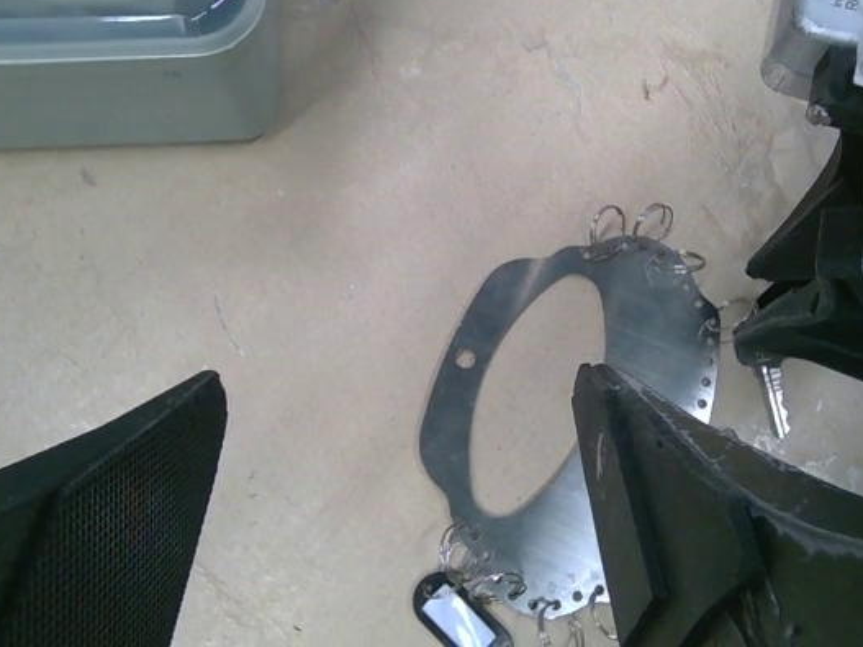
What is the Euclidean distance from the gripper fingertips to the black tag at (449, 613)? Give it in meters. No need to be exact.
Roughly 0.19 m

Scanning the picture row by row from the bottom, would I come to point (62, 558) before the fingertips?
Yes

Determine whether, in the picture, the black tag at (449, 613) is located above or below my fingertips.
Below

